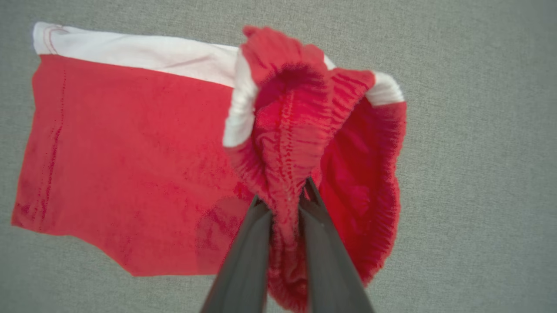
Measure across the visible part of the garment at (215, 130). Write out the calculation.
Actual span ≈ 18.6 cm
Opposite edges: (199, 274), (225, 46)
Span in the image = √((225 − 199)² + (274 − 46)²) = 229 px
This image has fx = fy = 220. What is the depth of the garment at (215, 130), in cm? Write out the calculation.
Depth = focal length × actual span / span in the image = 220 × 18.6 / 229 = 17.9 cm
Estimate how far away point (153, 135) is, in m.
0.168
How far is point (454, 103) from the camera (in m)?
0.195
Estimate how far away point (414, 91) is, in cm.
19.1
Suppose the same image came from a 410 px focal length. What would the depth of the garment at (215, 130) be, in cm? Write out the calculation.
Depth = focal length × actual span / span in the image = 410 × 18.6 / 229 = 33.3 cm
